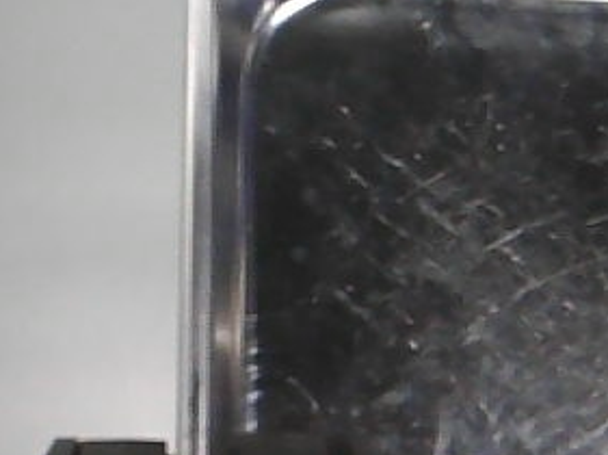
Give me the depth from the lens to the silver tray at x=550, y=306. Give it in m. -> roughly 0.206 meters
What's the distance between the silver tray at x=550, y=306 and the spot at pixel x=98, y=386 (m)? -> roughly 0.863 meters
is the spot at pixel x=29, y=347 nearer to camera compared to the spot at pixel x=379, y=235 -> no
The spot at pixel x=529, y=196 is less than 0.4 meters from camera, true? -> yes
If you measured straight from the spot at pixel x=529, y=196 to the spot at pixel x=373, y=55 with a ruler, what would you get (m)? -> roughly 0.041 meters
